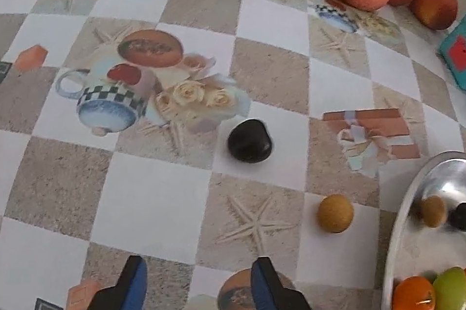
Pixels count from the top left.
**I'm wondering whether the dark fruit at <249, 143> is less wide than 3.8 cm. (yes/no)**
yes

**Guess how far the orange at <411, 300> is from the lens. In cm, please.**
Maybe 15.6 cm.

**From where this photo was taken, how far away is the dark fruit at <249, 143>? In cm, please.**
Roughly 18.6 cm from the viewpoint.

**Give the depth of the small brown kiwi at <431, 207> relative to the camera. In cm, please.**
The camera is 18.5 cm from the small brown kiwi at <431, 207>.

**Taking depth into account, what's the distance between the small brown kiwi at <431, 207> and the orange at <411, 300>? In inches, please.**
3.1 in or so.

